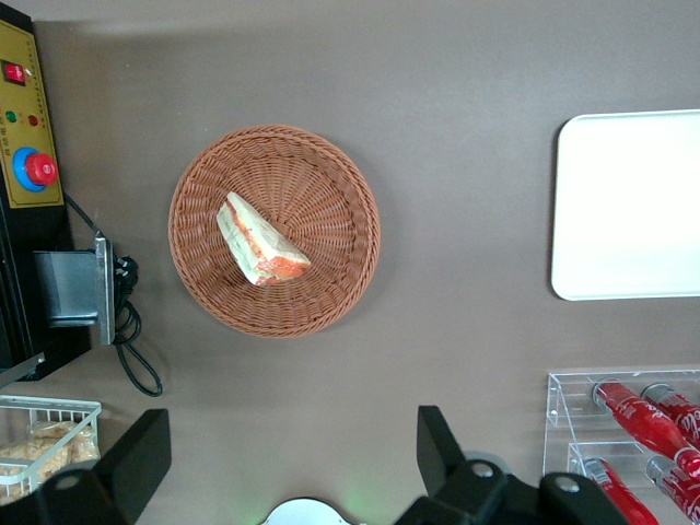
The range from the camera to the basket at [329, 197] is 61 centimetres.
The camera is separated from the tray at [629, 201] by 61 centimetres.
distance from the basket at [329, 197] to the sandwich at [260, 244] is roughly 14 centimetres
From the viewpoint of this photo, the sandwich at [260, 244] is 52 centimetres away.
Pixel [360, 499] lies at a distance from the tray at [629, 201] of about 63 centimetres.
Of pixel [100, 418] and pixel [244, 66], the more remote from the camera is pixel [100, 418].
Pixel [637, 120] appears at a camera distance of 59 centimetres.
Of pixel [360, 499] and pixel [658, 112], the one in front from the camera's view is pixel [658, 112].
